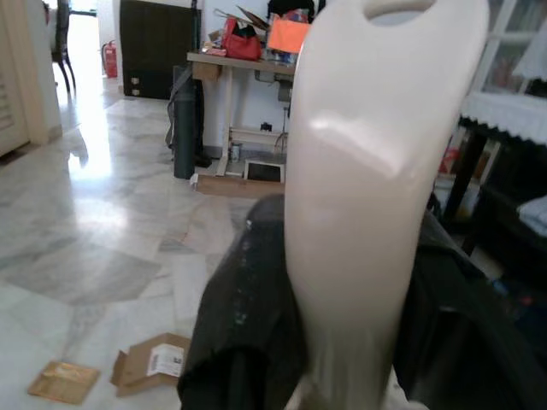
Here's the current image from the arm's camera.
So how far away from us is the spot at (7,298) in this picture? Use centimetres. No need to be exact.

105 cm

How far back from the lens is the spot at (1,261)? Use centimetres. No need to be exact.

119 cm

By what amount is the spot at (176,357) deeper than the spot at (324,347)? Use centimetres. No need to be exact.

85 cm

Let me know whether the spot at (155,332) is farther from the camera than 200 cm. True or false?

false

what depth is the spot at (368,334) at
Use centimetres. No need to be exact.

6 cm

What's the straight distance from the spot at (368,334) over to the spot at (7,298)? Use centimetres. No need to be exact.

132 cm

Distance from camera to the spot at (48,286): does it exceed 51 cm? True or false?

true

